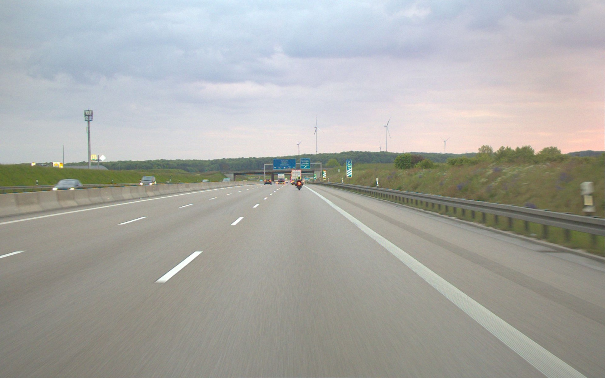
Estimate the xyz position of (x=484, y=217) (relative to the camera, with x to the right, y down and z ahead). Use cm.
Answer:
(584, 103, 3432)

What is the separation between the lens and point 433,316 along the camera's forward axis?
11641 millimetres

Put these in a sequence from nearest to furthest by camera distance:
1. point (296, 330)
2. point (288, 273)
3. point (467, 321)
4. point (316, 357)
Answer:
1. point (316, 357)
2. point (296, 330)
3. point (467, 321)
4. point (288, 273)

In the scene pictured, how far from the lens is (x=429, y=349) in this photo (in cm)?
945

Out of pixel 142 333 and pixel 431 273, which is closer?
pixel 142 333

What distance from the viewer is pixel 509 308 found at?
12.4m

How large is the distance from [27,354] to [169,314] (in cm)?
267

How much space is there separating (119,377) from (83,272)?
880 centimetres

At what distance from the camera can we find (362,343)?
982cm

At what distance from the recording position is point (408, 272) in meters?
16.8

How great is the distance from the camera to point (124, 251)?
2122 centimetres

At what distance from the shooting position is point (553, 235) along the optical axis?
24.7m

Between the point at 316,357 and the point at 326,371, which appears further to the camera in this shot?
the point at 316,357

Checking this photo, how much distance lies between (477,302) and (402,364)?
4.28 metres

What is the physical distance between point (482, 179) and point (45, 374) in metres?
45.6

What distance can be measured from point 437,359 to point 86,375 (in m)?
2.89

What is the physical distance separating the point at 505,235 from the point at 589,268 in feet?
29.8

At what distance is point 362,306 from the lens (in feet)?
40.8

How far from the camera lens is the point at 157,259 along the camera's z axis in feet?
63.6

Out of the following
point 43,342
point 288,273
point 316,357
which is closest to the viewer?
point 316,357

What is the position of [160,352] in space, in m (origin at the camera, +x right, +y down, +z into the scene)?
(-1.19, 1.42, 9.19)

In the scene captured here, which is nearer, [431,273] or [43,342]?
[43,342]

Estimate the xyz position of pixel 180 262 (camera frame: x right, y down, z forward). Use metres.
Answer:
(-2.05, 1.32, 18.42)
